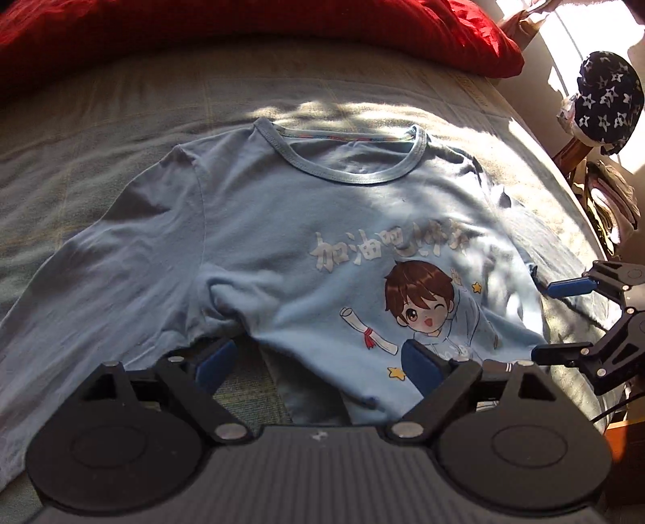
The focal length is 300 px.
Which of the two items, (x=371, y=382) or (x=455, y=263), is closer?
(x=371, y=382)

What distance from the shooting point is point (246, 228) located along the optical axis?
226mm

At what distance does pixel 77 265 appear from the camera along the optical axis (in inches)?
6.91

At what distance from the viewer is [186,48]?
1.057ft

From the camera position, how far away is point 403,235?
10.09 inches

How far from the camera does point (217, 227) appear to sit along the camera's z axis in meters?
0.22

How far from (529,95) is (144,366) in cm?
197.0

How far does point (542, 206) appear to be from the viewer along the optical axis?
39.3 centimetres

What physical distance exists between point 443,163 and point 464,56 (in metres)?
0.45

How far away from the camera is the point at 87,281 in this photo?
0.577 ft

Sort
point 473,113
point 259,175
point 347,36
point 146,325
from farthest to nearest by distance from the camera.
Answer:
point 473,113, point 347,36, point 259,175, point 146,325

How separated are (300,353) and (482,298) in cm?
18.0

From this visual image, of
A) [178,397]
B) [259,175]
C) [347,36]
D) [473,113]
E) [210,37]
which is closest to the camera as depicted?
[178,397]

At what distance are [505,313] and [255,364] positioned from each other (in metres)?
0.24

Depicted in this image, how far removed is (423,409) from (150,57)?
499mm

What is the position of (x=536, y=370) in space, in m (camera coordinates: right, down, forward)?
(0.078, 0.035, 0.083)

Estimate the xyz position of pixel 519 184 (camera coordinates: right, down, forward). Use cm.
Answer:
(32.5, -14.3, 39.6)

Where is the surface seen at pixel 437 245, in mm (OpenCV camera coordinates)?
(111, -25, 266)

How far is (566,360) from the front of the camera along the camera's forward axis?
164 millimetres

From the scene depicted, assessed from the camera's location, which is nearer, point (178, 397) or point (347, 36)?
point (178, 397)

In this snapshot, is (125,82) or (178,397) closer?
(178,397)

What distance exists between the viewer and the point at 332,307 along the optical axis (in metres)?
0.21

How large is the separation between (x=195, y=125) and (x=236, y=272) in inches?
6.98
